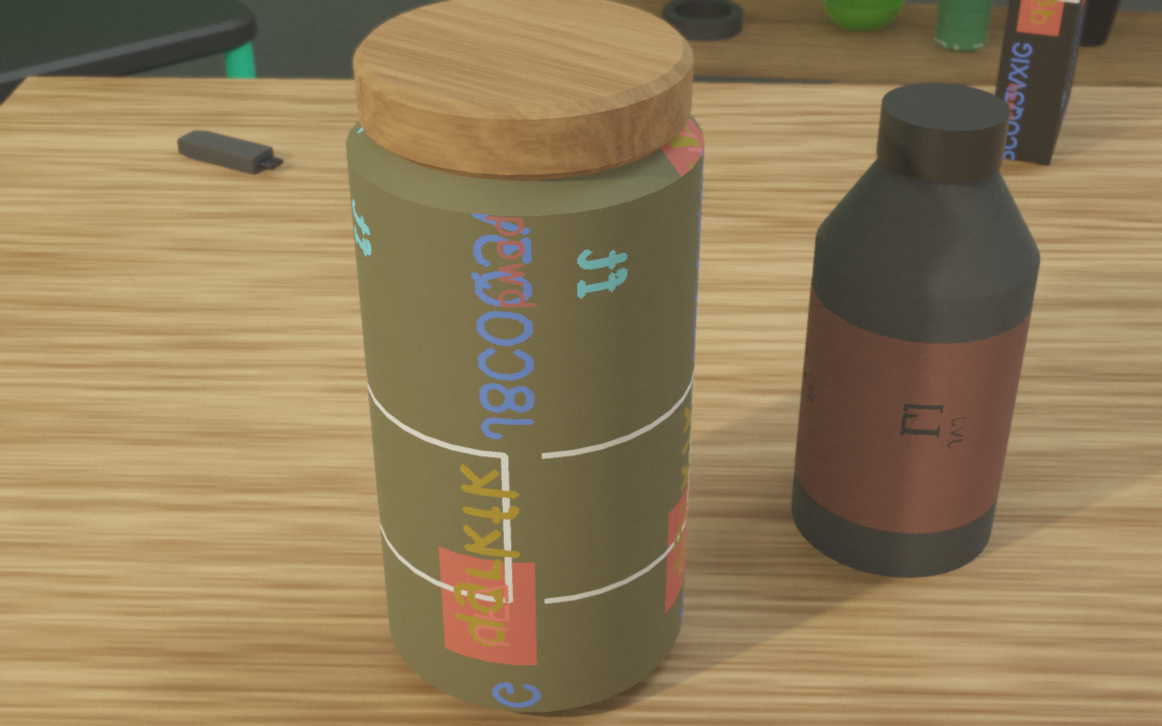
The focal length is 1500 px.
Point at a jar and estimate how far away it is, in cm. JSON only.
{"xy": [529, 339], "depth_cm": 29.4}
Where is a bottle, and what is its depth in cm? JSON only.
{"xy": [915, 342], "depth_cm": 35.9}
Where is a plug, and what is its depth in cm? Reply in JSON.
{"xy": [228, 152], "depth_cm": 61.2}
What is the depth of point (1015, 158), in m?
0.621
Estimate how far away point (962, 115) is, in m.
0.350
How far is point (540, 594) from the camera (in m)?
0.328
